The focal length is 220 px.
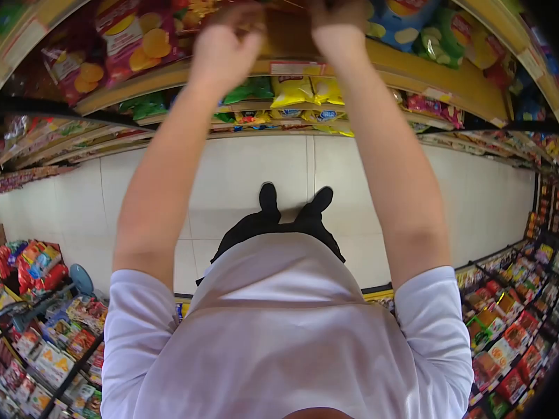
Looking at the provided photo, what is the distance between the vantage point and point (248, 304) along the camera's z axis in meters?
0.254

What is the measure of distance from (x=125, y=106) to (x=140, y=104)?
0.224ft

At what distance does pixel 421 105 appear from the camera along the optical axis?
48.7 cm

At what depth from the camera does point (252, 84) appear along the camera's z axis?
0.502 m

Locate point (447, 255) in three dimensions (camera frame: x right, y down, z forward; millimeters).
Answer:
(225, 60, 216)

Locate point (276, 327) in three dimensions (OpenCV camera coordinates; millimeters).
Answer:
(-2, 133, 217)

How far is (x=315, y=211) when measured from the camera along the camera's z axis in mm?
1296

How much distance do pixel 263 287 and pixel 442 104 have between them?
70.7 cm

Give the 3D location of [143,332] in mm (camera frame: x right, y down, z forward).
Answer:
(-141, 131, 165)

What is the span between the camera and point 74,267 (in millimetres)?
1410

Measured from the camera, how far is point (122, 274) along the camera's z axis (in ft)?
0.638

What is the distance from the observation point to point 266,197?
134.6cm

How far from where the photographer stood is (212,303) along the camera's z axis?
0.270 meters

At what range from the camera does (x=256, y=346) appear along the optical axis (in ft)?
0.625
